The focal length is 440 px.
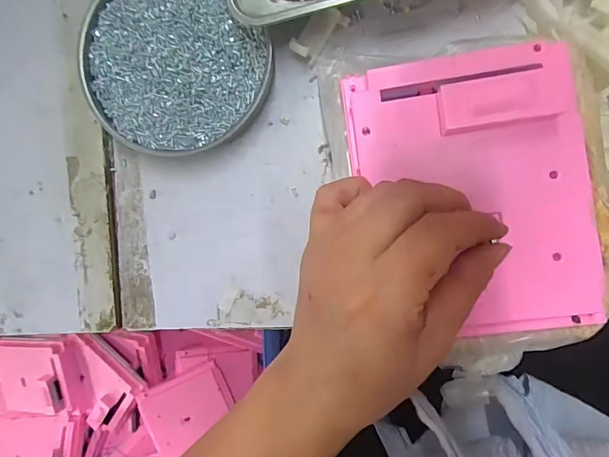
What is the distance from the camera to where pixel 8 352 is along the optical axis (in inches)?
29.26

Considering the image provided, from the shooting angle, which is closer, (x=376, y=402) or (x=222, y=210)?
(x=376, y=402)

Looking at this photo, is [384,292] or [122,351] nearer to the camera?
[384,292]

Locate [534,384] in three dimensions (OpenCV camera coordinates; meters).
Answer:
(0.169, 0.114, 0.316)

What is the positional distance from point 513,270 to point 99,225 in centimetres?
28.7

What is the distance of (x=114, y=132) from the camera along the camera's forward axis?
12.18 inches

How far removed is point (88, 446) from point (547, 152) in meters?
0.836

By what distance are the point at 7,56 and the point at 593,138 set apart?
0.414m

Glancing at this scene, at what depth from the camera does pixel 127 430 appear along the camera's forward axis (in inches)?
30.98

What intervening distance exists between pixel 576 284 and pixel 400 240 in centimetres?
12.5

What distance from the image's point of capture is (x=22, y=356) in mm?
732

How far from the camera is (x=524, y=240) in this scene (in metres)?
0.235

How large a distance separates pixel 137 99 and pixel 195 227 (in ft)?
0.327

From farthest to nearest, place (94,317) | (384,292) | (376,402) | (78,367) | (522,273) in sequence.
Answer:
(78,367) > (94,317) > (522,273) > (376,402) > (384,292)

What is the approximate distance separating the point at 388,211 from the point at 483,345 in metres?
0.128

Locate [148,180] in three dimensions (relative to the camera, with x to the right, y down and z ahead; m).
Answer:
(-0.118, -0.037, 0.334)

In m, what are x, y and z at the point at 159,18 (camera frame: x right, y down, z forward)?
(-0.101, -0.146, 0.303)

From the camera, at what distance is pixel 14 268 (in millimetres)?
352

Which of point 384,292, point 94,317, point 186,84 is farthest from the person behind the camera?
point 94,317

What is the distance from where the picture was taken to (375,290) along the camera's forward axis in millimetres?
168

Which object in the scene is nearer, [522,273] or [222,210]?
[522,273]

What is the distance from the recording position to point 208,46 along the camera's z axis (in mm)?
304

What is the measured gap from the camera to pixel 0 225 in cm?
34.6
